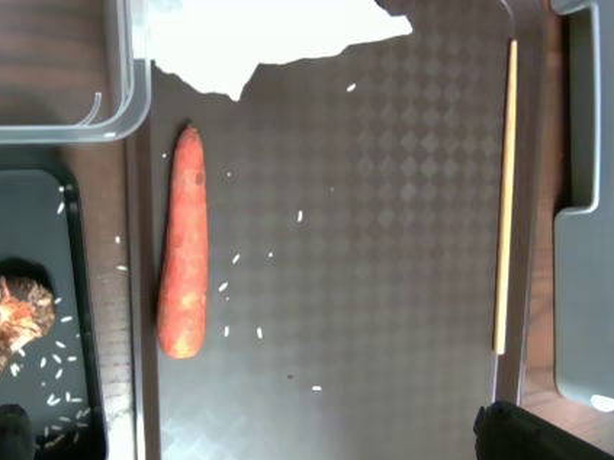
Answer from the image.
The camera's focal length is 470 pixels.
If the image is covered over from the top downward, is the tissue hidden before the carrot?
yes
From the viewpoint of someone looking out from the camera, is the carrot on their right or left?
left
